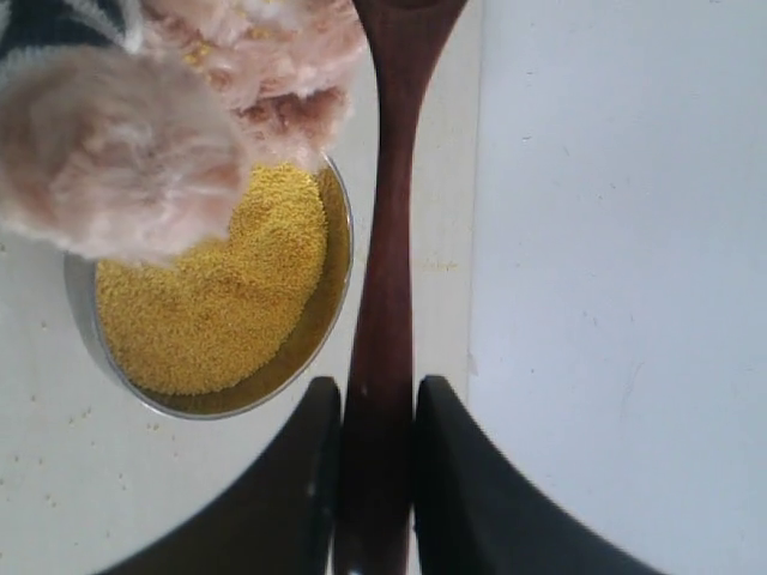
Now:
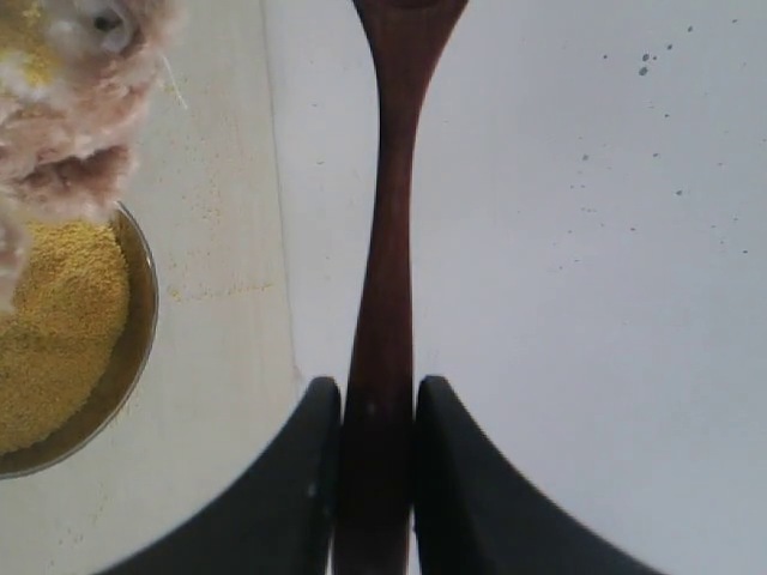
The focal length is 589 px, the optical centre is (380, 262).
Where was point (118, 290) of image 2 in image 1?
[315, 247]
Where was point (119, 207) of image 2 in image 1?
[327, 160]
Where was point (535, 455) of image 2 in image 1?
[754, 508]
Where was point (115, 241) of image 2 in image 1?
[318, 196]
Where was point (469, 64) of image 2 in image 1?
[733, 24]
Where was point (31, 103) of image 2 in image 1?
[262, 21]
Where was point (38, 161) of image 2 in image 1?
[261, 92]
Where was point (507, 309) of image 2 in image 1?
[744, 328]
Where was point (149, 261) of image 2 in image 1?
[348, 220]
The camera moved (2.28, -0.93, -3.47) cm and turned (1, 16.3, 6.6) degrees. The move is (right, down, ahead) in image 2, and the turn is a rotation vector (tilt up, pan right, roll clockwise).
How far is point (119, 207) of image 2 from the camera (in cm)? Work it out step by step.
Match in image 1: (327, 160)
Lens distortion: small
Corrected for the turn = (327, 160) rotated by (-1, -16.3, -6.6) degrees = (137, 181)
Parallax in y = 181 - 207 = -26 px
Pixels from centre = 181 - 262 = -81 px
Depth = (focal length × move down - pixels from centre × move ahead) / parallax = (589 × (-0.93) - (-81) × (-3.47)) / (-26) = (-547.77 - 281.07) / (-26) = -828.84 / (-26) = 31.9 cm
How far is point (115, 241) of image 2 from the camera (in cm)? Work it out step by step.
Match in image 1: (318, 196)
Lens distortion: small
Corrected for the turn = (318, 196) rotated by (-1, -16.3, -6.6) degrees = (132, 220)
Parallax in y = 220 - 241 = -21 px
Pixels from centre = 220 - 262 = -42 px
Depth = (focal length × move down - pixels from centre × move ahead) / parallax = (589 × (-0.93) - (-42) × (-3.47)) / (-21) = (-547.77 - 145.74) / (-21) = -693.51 / (-21) = 33.0 cm
